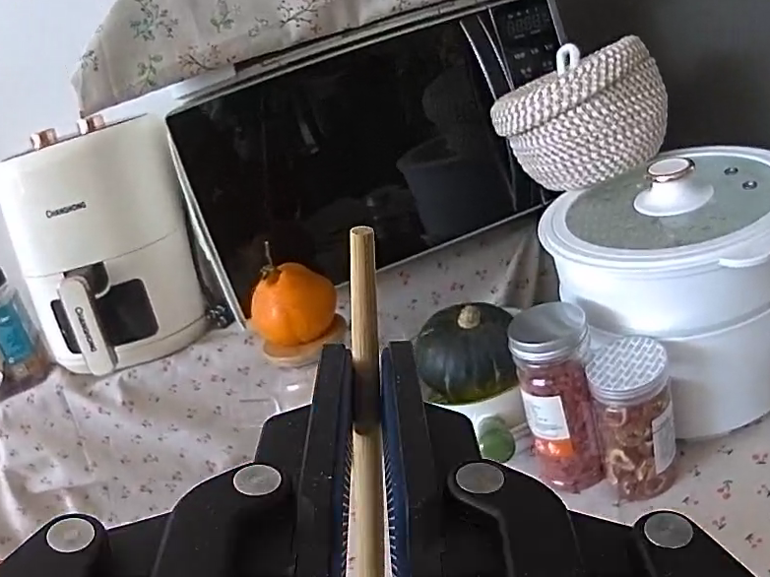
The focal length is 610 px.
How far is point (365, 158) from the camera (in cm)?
65.3
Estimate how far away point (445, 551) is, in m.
0.07
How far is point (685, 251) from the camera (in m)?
0.37
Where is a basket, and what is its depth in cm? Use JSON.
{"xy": [592, 120], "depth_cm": 48.6}
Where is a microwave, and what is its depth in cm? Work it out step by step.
Position in the image: (324, 138)
Endpoints: (345, 33), (421, 254)
Apparent span = sqrt((421 - 345)^2 + (254 - 33)^2) = 234 px
True span: about 26.0 cm
Distance from the camera = focal length * true span / apparent span = 610 * 26.0 / 234 = 67.8 cm
